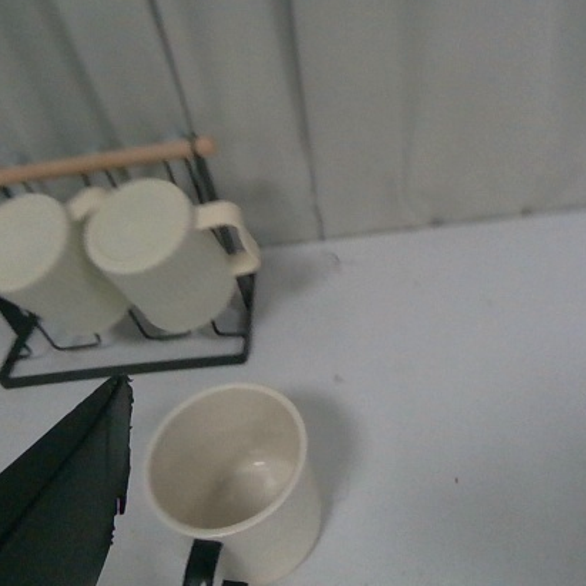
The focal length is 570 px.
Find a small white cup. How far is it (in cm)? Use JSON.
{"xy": [29, 258], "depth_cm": 37.8}
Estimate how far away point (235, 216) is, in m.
0.383
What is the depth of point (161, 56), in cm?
42.0
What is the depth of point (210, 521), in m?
0.376
